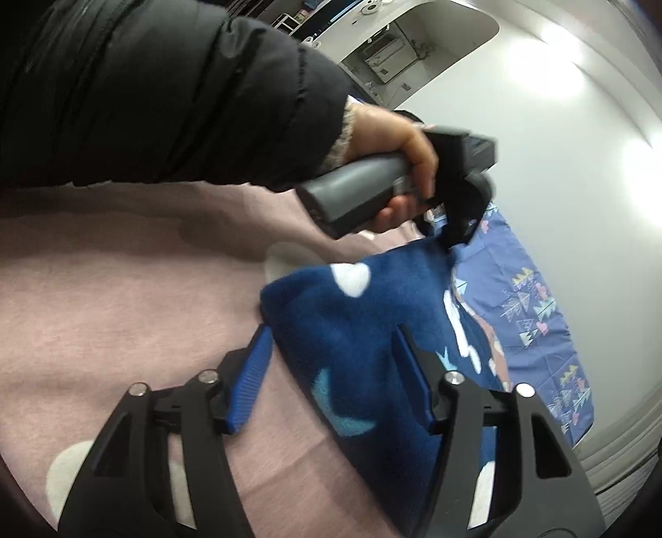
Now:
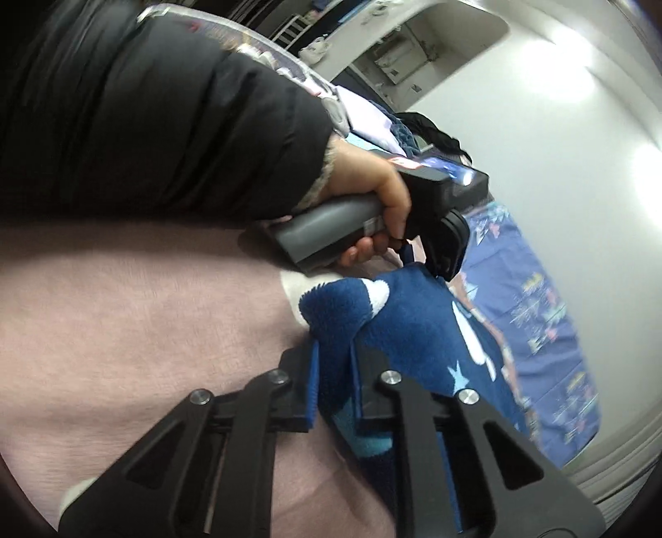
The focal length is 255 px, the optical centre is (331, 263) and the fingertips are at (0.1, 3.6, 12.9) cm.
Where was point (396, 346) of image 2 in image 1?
[386, 329]
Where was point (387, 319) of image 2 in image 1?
[376, 300]
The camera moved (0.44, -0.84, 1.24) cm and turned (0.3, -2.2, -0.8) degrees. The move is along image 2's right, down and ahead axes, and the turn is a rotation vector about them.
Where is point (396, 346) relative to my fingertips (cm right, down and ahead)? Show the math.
In image 1: (386, 329)
Lens distortion: too large to triangulate
Depth ≈ 12.0 cm
Right of the camera ≈ 3.3 cm
Down from the camera ≈ 4.2 cm
From the fingertips = (right, down, depth) - fingertips = (3.3, 4.2, 12.0) - (0.1, 3.6, 12.9) = (3.2, 0.6, -0.9) cm
Between the fingers? maybe
